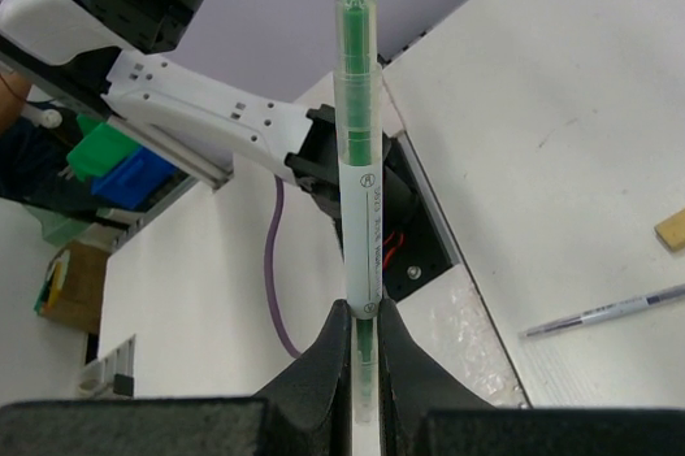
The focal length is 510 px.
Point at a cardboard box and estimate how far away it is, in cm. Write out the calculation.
Position in the image: (70, 298)
Opposite edges: (66, 324), (88, 247)
Apparent size = sqrt((88 - 66)^2 + (324 - 247)^2) = 80 px
Actual size: about 35.1 cm
Depth = focal length * actual size / apparent size = 510 * 35.1 / 80 = 223.8 cm
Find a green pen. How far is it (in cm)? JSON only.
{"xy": [356, 72], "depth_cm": 10.3}
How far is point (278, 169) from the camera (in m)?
0.459
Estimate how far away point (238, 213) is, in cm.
72.8
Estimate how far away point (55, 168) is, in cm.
146.3
